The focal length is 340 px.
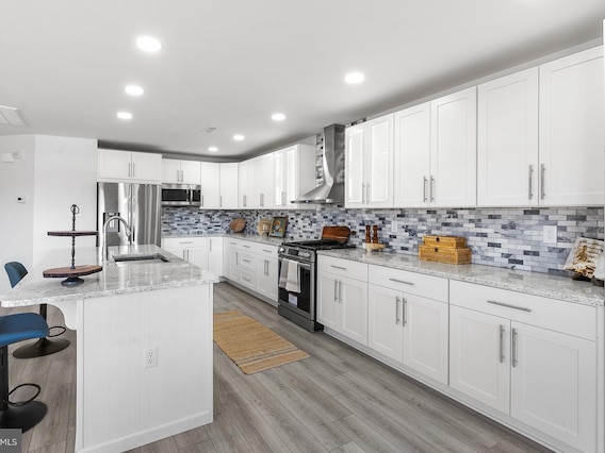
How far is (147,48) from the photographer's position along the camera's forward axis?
222cm

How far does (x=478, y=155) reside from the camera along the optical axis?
2537 millimetres

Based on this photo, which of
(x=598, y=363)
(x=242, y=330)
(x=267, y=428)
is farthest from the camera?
(x=242, y=330)

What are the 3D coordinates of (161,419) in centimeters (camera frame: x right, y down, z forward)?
(-83, 113, 193)

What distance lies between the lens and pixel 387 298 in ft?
9.30

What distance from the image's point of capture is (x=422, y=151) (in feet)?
9.64

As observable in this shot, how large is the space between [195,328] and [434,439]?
1.56 m

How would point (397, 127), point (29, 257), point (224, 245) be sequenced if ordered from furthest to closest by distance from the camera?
point (224, 245) → point (29, 257) → point (397, 127)

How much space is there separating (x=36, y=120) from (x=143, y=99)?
1755mm

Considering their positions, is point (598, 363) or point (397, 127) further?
point (397, 127)

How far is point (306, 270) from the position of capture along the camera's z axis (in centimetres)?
376

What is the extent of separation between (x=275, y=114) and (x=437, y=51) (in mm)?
1871

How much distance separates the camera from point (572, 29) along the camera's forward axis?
82.4 inches

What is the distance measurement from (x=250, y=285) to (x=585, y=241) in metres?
4.07

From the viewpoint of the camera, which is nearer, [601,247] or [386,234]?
[601,247]

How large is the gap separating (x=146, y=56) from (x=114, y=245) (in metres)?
3.41

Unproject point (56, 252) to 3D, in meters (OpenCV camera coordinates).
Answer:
(-2.37, 0.25, 3.13)

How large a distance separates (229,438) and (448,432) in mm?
1316

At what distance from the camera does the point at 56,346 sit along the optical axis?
10.3 ft

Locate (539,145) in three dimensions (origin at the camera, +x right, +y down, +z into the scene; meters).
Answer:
(1.50, -0.52, 2.20)

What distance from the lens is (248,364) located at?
2.90m

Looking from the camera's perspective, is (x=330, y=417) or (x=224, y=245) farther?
(x=224, y=245)

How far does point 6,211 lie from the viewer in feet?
15.4
